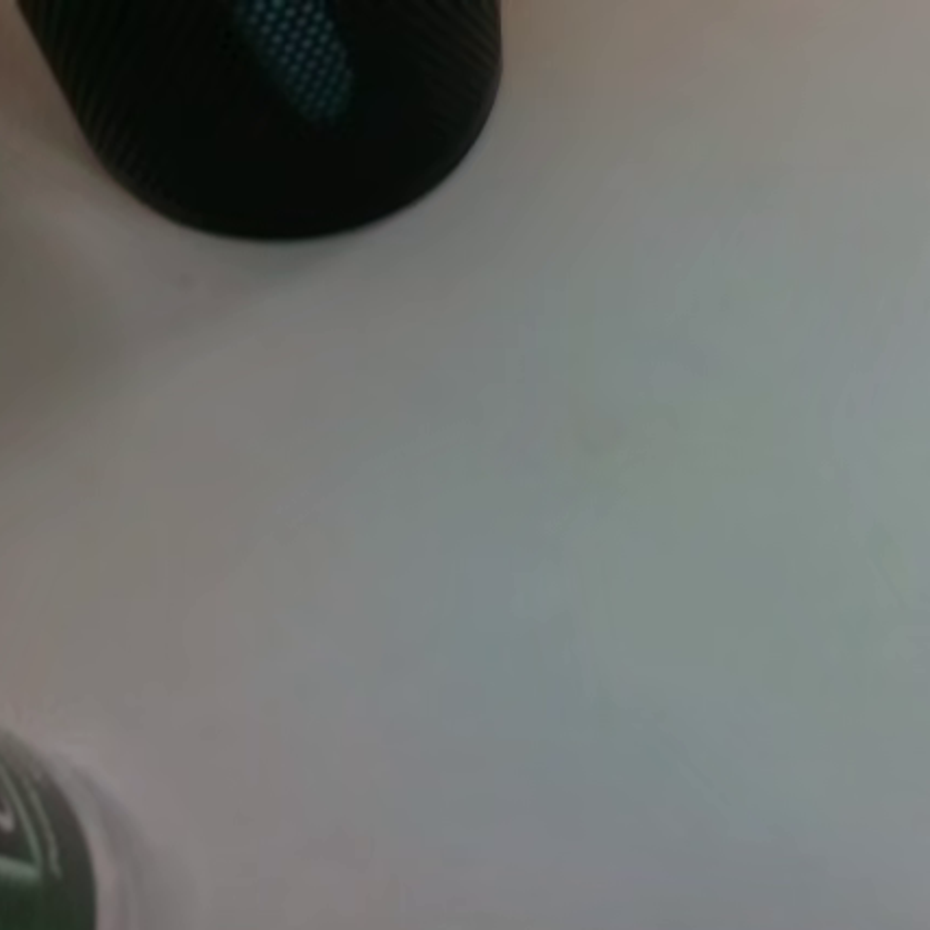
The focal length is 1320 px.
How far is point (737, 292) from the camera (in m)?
0.239
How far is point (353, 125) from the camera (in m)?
0.215
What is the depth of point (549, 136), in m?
0.248
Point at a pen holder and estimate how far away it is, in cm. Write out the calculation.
Pixel: (266, 131)
Opposite edges: (77, 119), (486, 119)
Span in the image = 486 − 77 = 409 px
Actual span ≈ 6.9 cm
Distance = focal length × actual span ÷ span in the image = 1320 × 6.9 ÷ 409 = 22.3 cm
